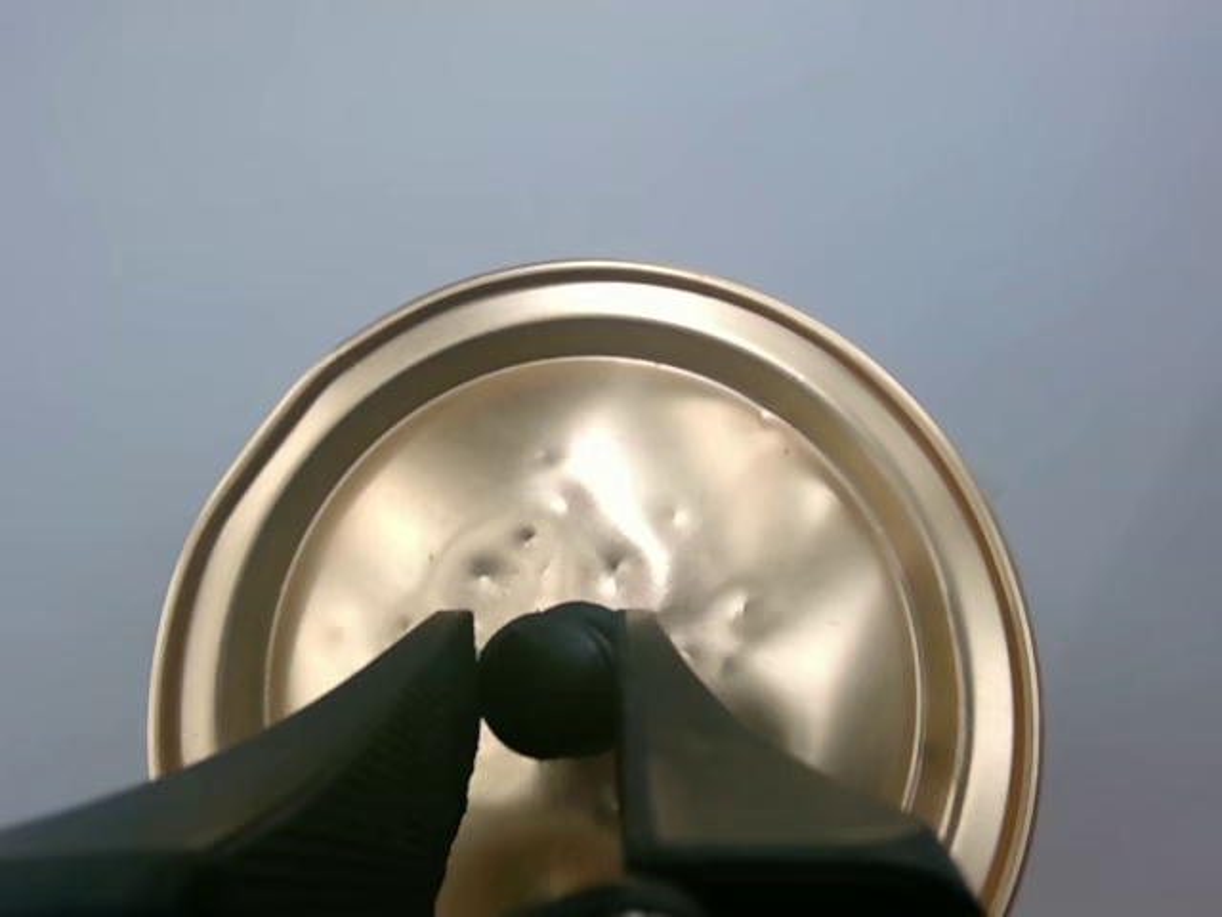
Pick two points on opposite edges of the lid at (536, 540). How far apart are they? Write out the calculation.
True span ~ 15.6 cm
Opposite edges: (218, 488), (1026, 622)
Span in pixels = sqrt((1026 - 218)**2 + (622 - 488)**2) = 819 px
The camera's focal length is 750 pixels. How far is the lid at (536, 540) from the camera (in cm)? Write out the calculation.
Distance = focal length * true span / span in pixels = 750 * 15.6 / 819 = 14.3 cm
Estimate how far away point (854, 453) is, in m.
0.14
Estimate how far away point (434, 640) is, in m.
0.10
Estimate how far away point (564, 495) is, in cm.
15.0
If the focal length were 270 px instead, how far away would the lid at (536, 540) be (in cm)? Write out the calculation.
Distance = focal length * true span / span in pixels = 270 * 15.6 / 819 = 5.1 cm
